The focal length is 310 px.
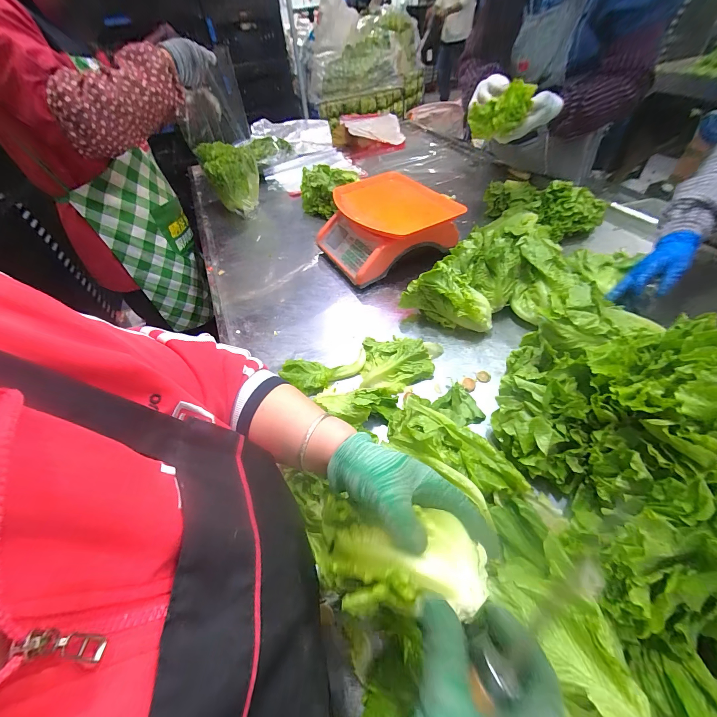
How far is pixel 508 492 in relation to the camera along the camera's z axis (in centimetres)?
39.4

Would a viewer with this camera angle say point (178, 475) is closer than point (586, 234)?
Yes

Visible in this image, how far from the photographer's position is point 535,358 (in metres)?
0.48

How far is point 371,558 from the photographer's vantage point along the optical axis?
8.55 inches

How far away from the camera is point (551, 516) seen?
390 millimetres

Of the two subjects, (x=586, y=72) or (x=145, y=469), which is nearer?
(x=145, y=469)

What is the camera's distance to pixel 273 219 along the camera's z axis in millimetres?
1054

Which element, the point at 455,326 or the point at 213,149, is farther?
the point at 213,149

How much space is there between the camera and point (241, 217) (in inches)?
40.78

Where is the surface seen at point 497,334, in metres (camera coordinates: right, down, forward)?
(0.281, -0.048, 0.629)

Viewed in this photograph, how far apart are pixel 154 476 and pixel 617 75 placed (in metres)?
1.15

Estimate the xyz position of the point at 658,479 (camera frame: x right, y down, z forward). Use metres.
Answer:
(0.299, 0.120, 0.311)

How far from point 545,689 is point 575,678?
16.0cm

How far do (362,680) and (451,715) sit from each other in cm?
22.3

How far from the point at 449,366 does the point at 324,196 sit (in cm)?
68.3

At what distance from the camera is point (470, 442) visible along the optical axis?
43.8 cm

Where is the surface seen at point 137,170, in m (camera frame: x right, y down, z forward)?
(-0.590, -0.503, 0.833)

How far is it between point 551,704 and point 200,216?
50.14 inches

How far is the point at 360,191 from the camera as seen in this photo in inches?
32.75

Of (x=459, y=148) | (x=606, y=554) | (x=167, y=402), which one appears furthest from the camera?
(x=459, y=148)

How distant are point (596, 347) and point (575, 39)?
79.5 centimetres

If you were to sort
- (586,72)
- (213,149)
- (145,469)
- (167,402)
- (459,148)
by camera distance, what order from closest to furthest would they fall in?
(145,469), (167,402), (586,72), (213,149), (459,148)

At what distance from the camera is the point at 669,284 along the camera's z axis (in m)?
0.56
